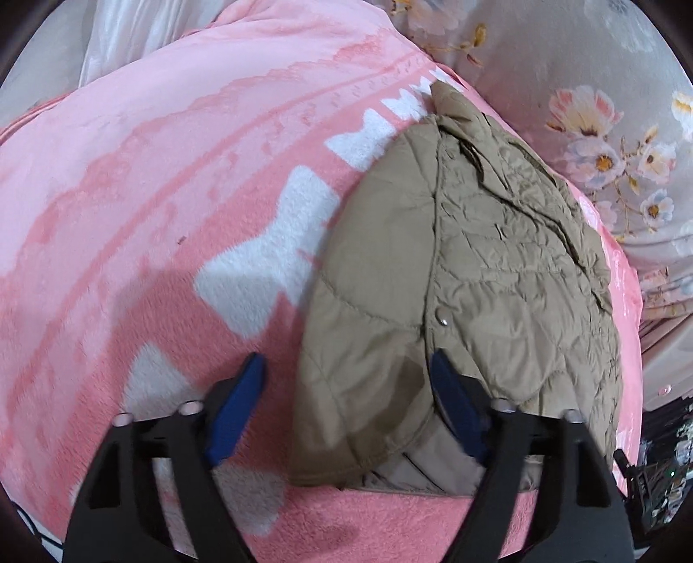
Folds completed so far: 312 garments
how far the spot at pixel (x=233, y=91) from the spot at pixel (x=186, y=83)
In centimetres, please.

Estimated: 5.7 cm.

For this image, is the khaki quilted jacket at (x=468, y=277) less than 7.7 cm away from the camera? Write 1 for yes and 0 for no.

0

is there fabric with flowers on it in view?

Yes, there's fabric with a flower print at the upper right.

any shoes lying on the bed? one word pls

No

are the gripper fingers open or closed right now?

open

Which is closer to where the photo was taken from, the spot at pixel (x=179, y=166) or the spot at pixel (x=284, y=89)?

Should be the spot at pixel (x=179, y=166).

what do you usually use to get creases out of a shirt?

an iron

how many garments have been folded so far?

312 garments have been folded so far.

